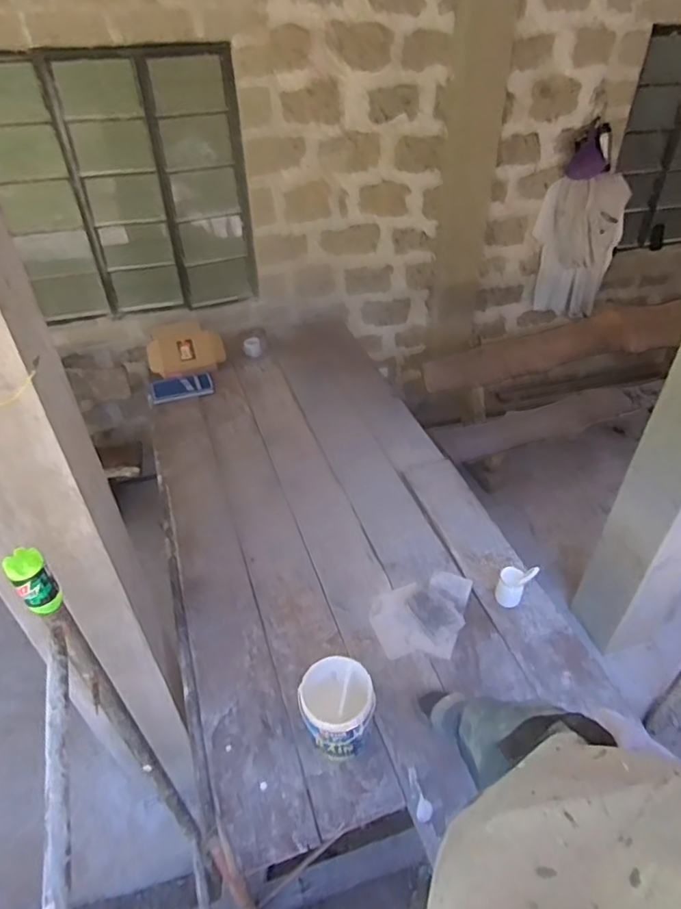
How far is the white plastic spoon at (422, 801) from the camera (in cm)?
128.5
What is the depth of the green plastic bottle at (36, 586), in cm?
90.8
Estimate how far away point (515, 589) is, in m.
1.599
